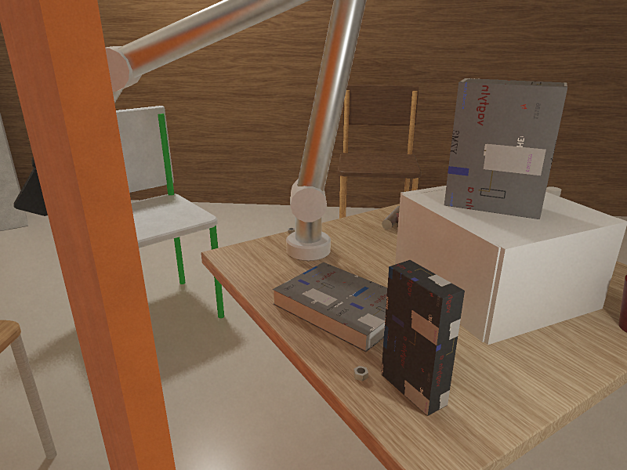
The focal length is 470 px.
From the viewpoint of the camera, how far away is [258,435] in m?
1.47

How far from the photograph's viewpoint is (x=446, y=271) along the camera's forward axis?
826 mm

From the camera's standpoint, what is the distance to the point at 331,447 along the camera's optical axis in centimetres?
143.3

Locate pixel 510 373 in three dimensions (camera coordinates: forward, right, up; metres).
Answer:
(0.701, 0.291, -0.204)

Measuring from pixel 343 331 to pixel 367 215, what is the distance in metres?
0.56

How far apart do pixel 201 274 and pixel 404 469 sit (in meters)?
1.99

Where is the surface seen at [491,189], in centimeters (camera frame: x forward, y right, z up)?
(81.2, 30.5, 7.8)

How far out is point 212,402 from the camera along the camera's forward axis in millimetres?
1605

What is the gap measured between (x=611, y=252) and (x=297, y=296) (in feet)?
1.77

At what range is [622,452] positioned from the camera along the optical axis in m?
1.42

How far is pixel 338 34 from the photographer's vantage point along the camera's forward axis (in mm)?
864

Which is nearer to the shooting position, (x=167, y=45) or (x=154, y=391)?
(x=154, y=391)

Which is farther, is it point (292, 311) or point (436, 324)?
point (292, 311)

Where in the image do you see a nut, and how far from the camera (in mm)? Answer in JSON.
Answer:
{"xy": [360, 373], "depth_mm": 701}

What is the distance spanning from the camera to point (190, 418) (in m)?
1.54

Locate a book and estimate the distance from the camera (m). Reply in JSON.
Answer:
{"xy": [337, 304], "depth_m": 0.813}

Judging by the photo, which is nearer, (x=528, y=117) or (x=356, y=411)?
(x=356, y=411)

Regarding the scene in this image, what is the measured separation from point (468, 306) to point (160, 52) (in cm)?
70.3

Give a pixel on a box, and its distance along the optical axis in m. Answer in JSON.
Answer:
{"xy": [421, 334], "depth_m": 0.598}

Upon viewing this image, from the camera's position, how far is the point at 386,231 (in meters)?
1.18
